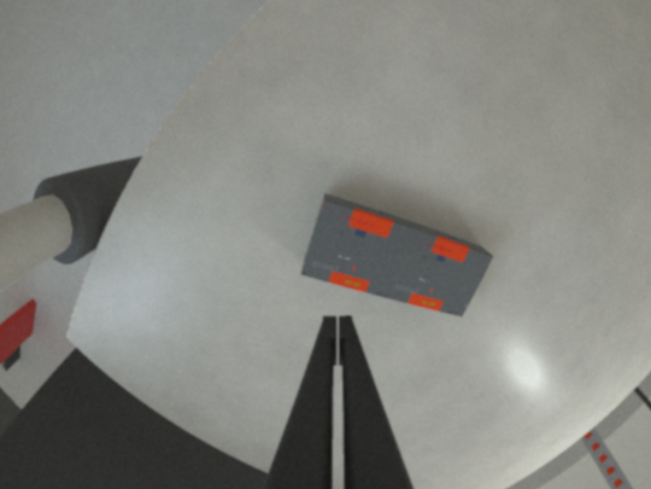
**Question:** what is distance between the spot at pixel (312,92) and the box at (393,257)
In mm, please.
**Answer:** about 134 millimetres

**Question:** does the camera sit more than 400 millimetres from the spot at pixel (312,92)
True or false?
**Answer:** false

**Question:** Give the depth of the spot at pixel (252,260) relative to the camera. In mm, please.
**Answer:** about 246 millimetres

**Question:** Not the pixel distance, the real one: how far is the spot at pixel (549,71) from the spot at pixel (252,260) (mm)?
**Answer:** about 307 millimetres

